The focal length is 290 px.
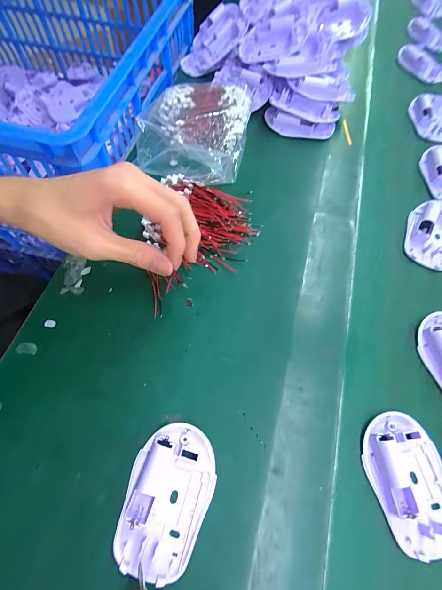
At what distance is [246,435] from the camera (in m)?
0.240

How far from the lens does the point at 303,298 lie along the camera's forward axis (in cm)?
29.3

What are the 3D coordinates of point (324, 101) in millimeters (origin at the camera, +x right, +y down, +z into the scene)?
(137, -256, 385)

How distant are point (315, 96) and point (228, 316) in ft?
1.049

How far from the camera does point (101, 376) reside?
0.865ft

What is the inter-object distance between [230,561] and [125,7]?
79.7 cm

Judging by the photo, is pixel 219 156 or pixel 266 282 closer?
pixel 266 282

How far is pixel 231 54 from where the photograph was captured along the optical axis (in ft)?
1.436

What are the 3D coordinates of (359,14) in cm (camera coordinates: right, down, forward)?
(19.5, -39.6, 40.9)

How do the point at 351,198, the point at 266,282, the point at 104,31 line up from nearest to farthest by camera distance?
1. the point at 266,282
2. the point at 351,198
3. the point at 104,31

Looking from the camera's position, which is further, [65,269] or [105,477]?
[65,269]

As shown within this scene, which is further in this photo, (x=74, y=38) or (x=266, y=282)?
(x=74, y=38)

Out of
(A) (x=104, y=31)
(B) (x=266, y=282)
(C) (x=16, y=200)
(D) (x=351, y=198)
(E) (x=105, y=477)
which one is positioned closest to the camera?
(C) (x=16, y=200)

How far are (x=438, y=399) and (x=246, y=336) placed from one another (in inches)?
7.09

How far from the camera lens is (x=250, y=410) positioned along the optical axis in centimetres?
24.7

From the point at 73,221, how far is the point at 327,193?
28.9cm

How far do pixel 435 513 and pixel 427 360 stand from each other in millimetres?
121

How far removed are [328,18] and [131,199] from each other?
1.480 ft

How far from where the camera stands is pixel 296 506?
8.57 inches

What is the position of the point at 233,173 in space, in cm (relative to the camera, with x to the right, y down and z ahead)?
(1.6, -15.3, 36.4)

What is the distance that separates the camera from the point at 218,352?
27.1 centimetres

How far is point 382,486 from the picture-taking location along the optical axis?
0.738 ft

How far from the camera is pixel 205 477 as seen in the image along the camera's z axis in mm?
223
